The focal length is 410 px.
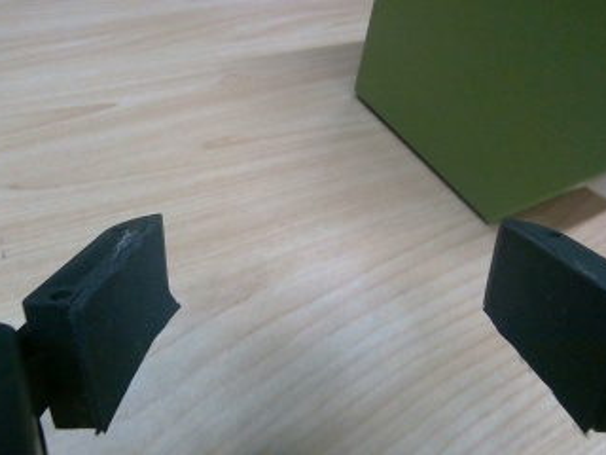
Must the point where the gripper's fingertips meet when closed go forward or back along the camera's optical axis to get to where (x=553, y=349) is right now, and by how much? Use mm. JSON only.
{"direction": "back", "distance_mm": 34}

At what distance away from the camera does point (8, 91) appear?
0.750 feet

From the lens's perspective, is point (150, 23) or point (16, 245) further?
point (150, 23)

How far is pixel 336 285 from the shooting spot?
0.552 ft

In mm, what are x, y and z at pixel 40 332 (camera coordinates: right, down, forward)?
(-41, 16, 63)

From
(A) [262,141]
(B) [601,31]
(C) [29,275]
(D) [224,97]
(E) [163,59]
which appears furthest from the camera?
(E) [163,59]

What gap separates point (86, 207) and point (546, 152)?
0.632ft

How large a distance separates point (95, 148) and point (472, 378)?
0.655 feet

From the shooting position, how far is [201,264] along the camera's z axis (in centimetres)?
16.8

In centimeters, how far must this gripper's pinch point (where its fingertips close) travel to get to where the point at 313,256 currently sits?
6.3

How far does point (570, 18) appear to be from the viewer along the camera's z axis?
0.457 feet

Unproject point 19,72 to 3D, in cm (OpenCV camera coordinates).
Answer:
(-17.1, -9.4, 24.2)

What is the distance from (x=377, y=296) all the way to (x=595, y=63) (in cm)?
10.9

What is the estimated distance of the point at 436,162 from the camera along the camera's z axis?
0.214 metres

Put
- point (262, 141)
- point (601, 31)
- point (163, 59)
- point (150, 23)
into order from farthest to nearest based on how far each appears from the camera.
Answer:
point (150, 23) → point (163, 59) → point (262, 141) → point (601, 31)

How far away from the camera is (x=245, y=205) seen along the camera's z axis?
0.191 m

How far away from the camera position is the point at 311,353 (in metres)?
0.148

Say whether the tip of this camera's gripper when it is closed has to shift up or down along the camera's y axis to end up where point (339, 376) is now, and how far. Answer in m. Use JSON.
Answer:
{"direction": "down", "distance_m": 0.044}

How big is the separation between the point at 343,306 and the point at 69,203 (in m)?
0.129

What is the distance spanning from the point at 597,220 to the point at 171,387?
21.3 cm

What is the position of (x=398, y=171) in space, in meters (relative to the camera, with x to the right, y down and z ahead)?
(0.050, -0.029, 0.218)

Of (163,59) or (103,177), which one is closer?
(103,177)

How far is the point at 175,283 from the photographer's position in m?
0.161

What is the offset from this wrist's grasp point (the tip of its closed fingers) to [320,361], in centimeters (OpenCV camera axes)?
(0.0, 4.0, 3.3)

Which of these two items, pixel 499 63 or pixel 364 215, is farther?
pixel 364 215

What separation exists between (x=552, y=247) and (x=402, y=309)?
0.088 meters

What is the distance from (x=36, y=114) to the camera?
0.219 m
